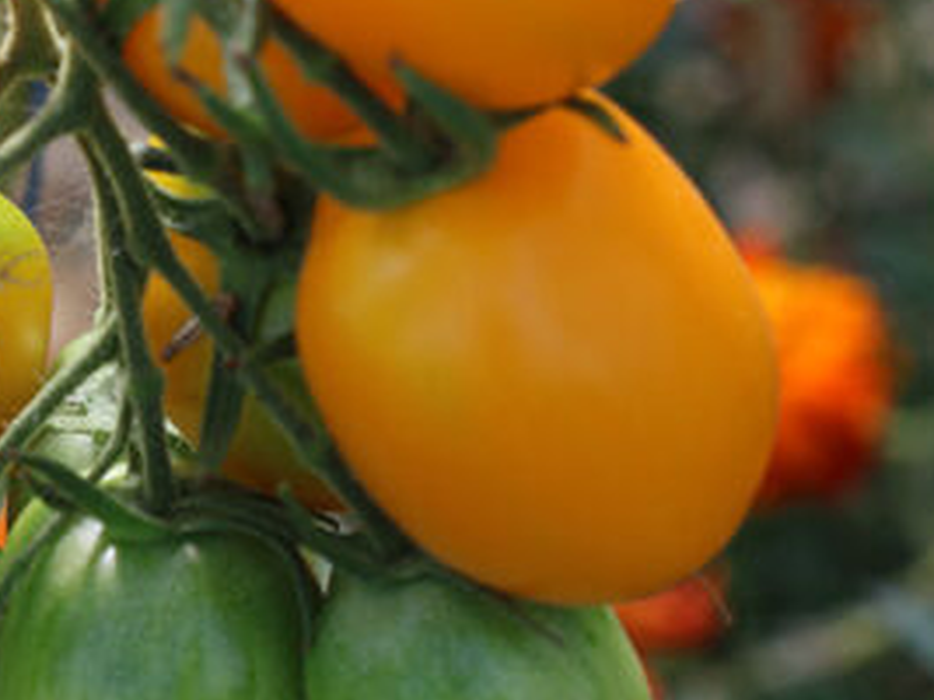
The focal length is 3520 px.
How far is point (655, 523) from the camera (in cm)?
31.9
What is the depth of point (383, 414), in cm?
31.8
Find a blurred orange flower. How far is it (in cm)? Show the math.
Position in the image: (823, 376)
Opposite edges: (816, 267), (827, 495)
Size in the image = √((827 - 816)² + (495 - 267)²) = 228 px
Real size ≈ 4.5 cm
Distance from the camera = focal length × real size / size in the image = 3520 × 4.5 / 228 = 69.5 cm
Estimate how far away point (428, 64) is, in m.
0.306
